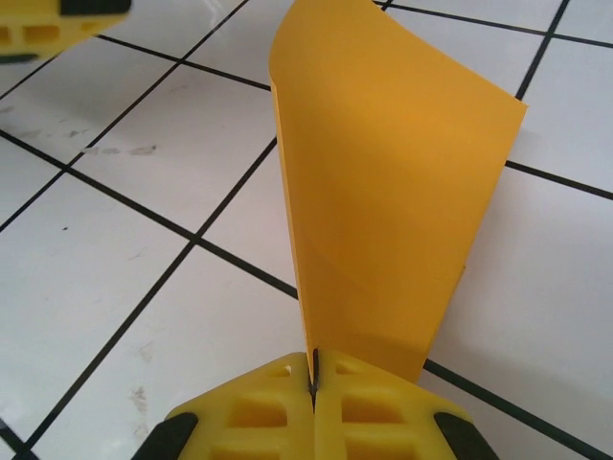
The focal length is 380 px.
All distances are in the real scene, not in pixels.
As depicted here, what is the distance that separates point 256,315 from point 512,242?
4.24 inches

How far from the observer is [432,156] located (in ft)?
0.476

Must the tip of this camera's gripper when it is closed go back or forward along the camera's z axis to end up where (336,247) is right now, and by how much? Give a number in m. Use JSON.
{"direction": "forward", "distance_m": 0.029}

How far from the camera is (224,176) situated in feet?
0.628

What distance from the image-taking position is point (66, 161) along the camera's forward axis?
0.214 m

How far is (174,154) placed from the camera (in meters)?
0.204

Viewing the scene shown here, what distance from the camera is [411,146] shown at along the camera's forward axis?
0.141 meters

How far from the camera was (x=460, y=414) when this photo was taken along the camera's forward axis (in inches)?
2.45

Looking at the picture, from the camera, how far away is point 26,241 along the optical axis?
0.188 metres

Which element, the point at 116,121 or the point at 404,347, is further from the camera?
the point at 116,121

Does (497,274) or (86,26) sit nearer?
(86,26)

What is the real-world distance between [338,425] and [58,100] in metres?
0.277

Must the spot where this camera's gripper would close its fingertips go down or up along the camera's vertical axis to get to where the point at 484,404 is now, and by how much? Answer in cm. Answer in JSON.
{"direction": "down", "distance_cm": 2.2}

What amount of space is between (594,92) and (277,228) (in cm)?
17.1

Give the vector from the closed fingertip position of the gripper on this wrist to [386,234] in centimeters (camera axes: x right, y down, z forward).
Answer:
(2.6, -3.4, 4.0)

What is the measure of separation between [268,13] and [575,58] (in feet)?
0.626

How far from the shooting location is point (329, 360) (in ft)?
0.273

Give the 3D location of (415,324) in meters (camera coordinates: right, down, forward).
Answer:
(0.039, 0.032, 0.134)

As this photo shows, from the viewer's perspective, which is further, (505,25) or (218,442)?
(505,25)

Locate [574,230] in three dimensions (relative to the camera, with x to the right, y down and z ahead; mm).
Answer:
(108, -1, 151)

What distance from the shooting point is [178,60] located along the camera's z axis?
249mm

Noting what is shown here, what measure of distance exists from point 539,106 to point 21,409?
0.265 meters

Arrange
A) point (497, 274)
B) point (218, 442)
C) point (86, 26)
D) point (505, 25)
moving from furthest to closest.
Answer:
point (505, 25)
point (497, 274)
point (86, 26)
point (218, 442)

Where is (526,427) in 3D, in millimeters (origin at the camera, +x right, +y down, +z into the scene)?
(71, 62, 120)

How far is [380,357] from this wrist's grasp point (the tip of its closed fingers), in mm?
41

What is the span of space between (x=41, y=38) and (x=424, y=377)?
0.559ft

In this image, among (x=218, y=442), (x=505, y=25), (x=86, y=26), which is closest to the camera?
(x=218, y=442)
